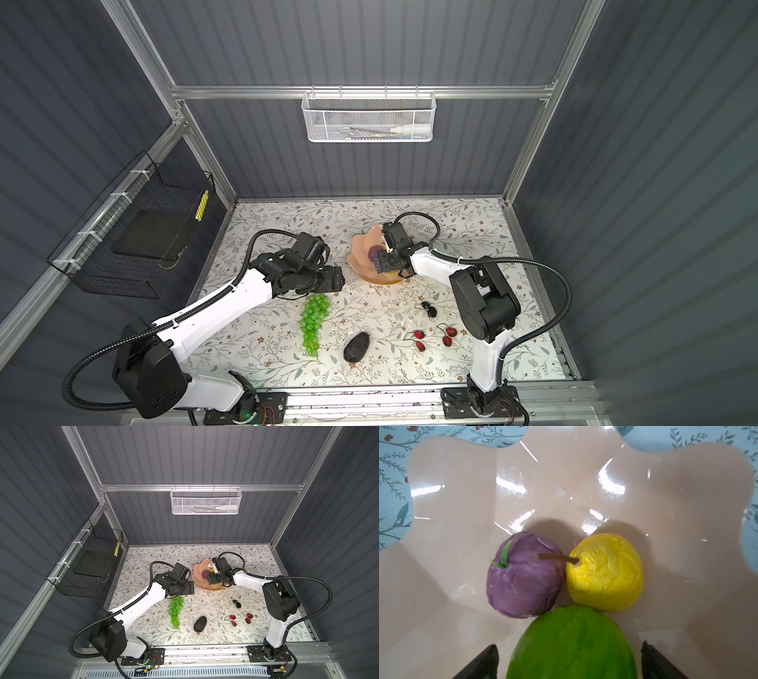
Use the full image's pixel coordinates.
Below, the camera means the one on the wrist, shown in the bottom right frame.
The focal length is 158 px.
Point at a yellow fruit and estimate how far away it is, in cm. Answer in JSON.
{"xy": [606, 572], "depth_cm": 8.7}
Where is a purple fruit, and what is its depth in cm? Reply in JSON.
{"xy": [524, 575], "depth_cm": 9.2}
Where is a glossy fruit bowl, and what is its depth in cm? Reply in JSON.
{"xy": [573, 487], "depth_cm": 12.5}
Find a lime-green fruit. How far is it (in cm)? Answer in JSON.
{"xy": [573, 658], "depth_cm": 7.0}
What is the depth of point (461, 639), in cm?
12.3
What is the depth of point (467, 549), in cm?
12.7
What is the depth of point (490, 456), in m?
0.11
